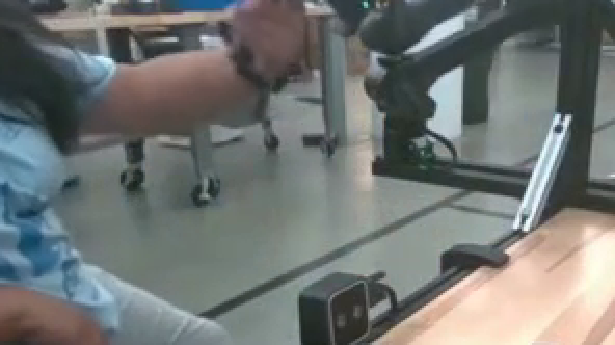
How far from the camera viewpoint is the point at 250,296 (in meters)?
2.36

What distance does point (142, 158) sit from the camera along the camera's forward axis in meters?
3.99

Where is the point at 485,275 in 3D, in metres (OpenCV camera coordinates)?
(0.162, 0.093, 0.596)

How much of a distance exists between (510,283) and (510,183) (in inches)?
10.28

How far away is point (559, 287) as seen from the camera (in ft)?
1.83

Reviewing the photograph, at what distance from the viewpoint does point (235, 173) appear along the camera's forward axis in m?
3.93

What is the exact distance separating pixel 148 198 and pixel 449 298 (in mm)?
3170

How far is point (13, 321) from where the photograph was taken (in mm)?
643

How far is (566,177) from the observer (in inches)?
29.86

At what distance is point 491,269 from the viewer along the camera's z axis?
23.88 inches

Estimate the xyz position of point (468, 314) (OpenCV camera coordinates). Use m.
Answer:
(0.129, 0.113, 0.520)

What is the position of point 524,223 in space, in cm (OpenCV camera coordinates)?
(23.3, 5.4, 70.2)

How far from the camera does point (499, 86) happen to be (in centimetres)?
500.6

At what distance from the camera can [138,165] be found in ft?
12.64

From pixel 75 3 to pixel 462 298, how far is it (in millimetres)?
3629
